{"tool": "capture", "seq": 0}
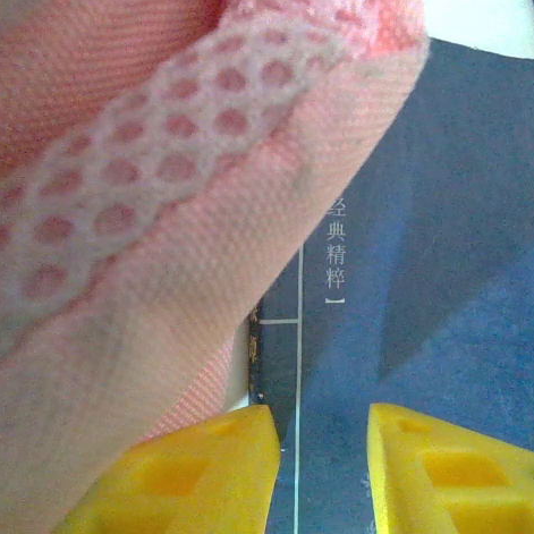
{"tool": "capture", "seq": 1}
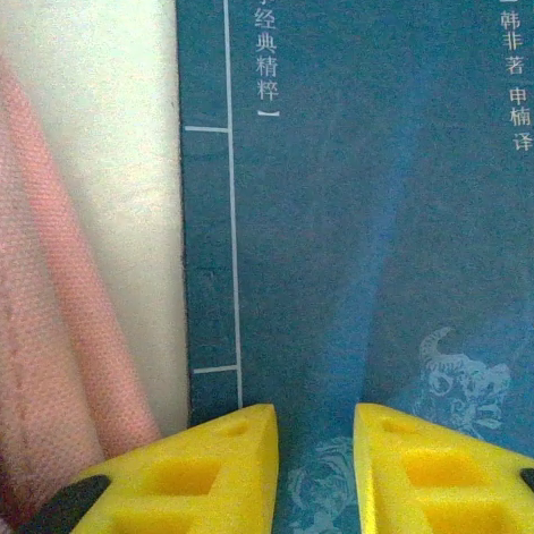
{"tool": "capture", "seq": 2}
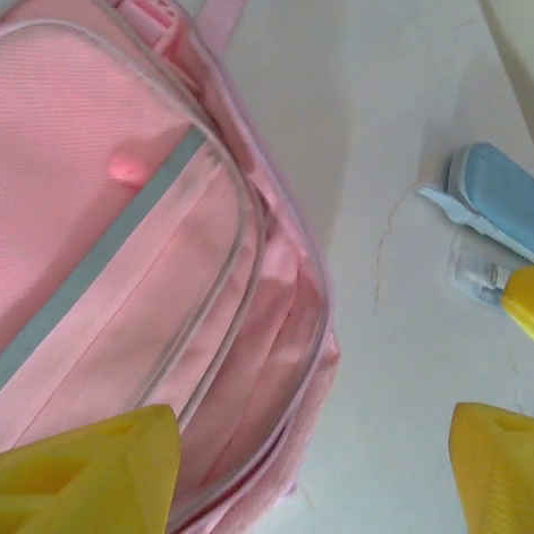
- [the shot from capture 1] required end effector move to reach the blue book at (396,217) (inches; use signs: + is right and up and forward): (+0.7, +1.5, +1.0)
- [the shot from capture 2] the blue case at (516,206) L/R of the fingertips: right
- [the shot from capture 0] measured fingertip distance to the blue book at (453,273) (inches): 1.9
